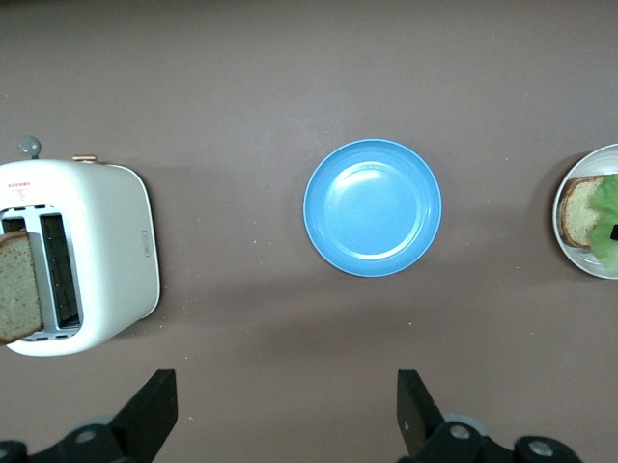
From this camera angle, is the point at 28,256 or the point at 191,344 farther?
the point at 191,344

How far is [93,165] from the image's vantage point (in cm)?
46.3

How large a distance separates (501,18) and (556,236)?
32.9 centimetres

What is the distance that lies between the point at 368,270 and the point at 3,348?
0.585m

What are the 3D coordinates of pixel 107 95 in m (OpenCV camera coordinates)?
(-0.302, -0.206, 0.547)

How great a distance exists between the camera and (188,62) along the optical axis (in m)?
0.543

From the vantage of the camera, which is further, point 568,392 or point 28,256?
point 568,392

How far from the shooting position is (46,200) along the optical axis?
40.3 cm

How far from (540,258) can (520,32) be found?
0.336 m

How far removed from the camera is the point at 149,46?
54.1 centimetres

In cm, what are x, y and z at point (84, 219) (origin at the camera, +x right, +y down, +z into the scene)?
(-25.0, -1.8, 40.8)

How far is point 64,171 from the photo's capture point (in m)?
0.404

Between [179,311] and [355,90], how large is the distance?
0.428 m

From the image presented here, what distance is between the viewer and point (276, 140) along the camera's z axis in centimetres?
55.4

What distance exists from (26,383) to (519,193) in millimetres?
823

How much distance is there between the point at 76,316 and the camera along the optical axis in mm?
443

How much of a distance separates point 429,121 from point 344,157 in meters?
0.139

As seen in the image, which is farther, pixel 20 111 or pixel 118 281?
pixel 20 111

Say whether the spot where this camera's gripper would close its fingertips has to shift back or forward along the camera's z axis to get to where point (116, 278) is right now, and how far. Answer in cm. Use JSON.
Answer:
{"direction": "forward", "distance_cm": 27.9}

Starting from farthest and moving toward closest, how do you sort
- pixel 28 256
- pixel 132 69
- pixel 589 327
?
1. pixel 589 327
2. pixel 132 69
3. pixel 28 256

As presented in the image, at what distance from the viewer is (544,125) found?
550mm

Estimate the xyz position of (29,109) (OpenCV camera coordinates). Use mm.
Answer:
(-419, -187, 550)

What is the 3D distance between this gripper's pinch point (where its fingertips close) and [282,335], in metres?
0.429

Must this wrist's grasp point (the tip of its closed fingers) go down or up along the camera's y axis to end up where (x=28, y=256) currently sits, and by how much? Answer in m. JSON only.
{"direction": "up", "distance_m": 0.040}

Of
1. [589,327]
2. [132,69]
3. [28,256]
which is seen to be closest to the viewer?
[28,256]

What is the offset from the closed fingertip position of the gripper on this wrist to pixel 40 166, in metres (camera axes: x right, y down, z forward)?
(-0.284, -0.137, 0.236)

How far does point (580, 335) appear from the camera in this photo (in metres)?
0.580
